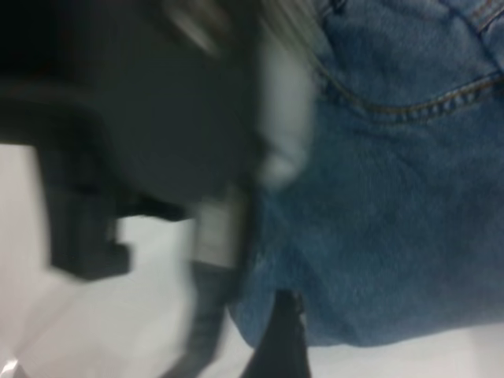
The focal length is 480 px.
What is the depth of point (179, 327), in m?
0.369
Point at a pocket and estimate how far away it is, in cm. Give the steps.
Pixel: (405, 61)
Edge pixels: (320, 61), (494, 61)
Size in pixels = 494 − 320 = 174 px
Physical size ≈ 9.0 cm
Distance = focal length × physical size / size in pixels = 480 × 9.0 / 174 = 24.8 cm
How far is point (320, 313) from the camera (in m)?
0.262
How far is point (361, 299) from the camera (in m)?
0.251
